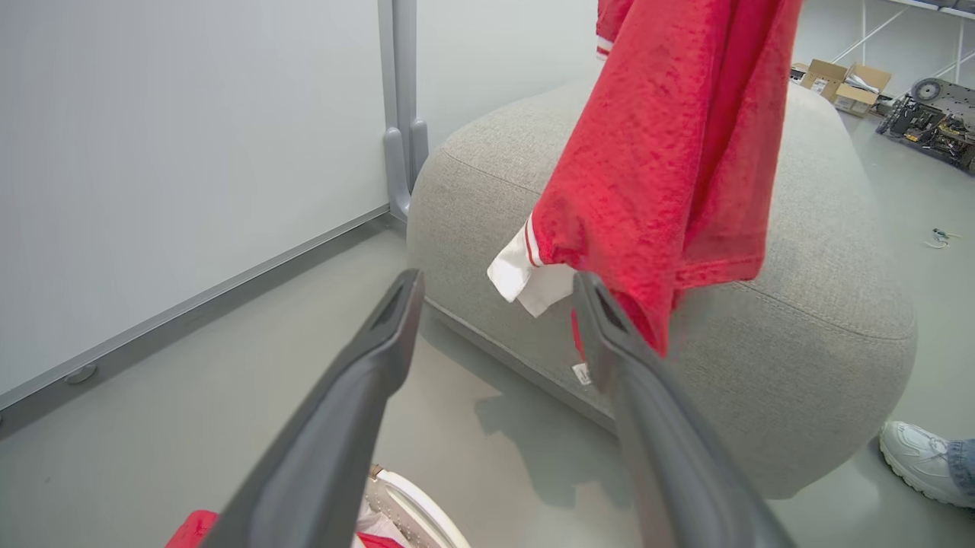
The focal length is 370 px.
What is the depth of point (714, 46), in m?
0.188
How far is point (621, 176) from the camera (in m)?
0.229
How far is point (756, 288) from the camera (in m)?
0.321
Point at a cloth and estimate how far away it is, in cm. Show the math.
Location: (648, 215)
Opposite edges: (578, 121), (769, 200)
Span in pixels = sqrt((769 - 578)**2 + (200 - 121)**2) = 207 px
Actual span ~ 12.7 cm
Distance = focal length * actual span / span in pixels = 370 * 12.7 / 207 = 22.7 cm
